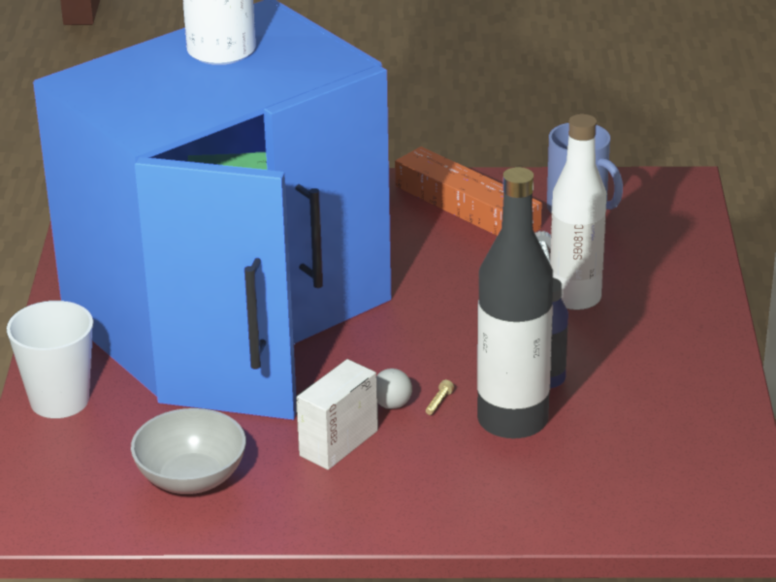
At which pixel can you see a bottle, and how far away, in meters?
[579, 218], 2.304 meters

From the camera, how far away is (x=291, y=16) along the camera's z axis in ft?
7.637

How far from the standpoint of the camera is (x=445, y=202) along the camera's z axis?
8.352ft

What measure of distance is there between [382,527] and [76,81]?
1.912ft

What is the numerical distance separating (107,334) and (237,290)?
0.776ft

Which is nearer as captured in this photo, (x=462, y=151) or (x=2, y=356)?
(x=2, y=356)

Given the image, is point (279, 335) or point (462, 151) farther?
point (462, 151)

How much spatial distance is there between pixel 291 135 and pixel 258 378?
0.259m

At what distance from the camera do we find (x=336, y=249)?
7.534ft

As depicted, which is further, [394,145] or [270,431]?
[394,145]

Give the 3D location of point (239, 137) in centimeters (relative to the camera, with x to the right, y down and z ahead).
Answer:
(-17.5, -18.1, 242.7)

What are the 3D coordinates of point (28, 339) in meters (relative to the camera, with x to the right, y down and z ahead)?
(-0.387, 0.052, 2.227)

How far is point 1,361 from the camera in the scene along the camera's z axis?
3610 mm

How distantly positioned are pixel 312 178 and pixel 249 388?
0.773 feet

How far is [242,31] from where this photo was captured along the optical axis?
221.8cm

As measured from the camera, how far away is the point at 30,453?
2.170 meters

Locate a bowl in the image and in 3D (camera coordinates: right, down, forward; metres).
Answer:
[188, 449], at (-0.208, 0.166, 2.160)

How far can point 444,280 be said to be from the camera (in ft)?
7.959

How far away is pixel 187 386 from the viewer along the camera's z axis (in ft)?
7.261
